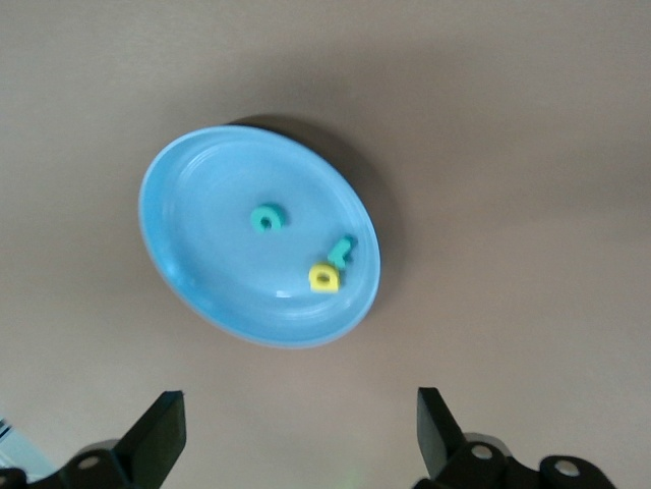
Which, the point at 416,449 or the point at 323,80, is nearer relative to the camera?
the point at 323,80

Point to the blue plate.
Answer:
(203, 204)

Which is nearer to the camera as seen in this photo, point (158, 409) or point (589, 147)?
point (158, 409)

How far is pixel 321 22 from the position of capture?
228 mm

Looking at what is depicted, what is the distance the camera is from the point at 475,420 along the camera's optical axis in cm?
37.8

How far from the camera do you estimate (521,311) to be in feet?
0.982

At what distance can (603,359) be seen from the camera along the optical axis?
304mm

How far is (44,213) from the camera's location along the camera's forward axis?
1.230ft

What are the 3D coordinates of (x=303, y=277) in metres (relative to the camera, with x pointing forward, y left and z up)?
(0.331, 0.021, -0.024)

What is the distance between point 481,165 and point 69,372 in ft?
1.895

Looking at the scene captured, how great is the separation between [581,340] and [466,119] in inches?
7.71

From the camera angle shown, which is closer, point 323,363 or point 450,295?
point 450,295

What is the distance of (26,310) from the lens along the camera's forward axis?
476mm

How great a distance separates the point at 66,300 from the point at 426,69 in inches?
17.51

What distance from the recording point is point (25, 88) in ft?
0.996

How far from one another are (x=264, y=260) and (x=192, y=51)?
162 millimetres

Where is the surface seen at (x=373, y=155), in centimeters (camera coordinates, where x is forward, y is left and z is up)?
(26.3, -3.0, 6.2)

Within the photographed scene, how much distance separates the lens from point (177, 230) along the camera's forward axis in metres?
0.332
